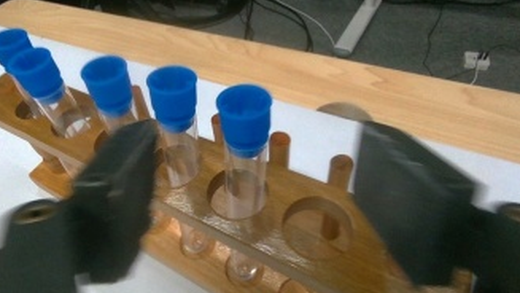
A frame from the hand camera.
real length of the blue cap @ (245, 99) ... 22 mm
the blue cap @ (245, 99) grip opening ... 14 mm
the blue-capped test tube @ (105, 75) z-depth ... 126 mm
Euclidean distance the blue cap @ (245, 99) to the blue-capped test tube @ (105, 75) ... 54 mm
